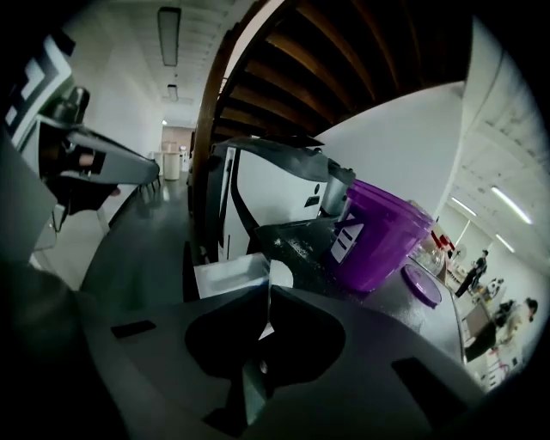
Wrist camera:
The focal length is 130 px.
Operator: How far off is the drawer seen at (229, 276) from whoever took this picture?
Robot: About 26.0cm
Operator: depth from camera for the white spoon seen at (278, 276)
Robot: About 12.4cm
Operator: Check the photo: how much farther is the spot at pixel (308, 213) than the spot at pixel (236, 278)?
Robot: About 37.2cm
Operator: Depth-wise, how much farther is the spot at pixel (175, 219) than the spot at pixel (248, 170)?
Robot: About 105.7cm
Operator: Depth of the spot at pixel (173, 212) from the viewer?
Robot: About 169.7cm
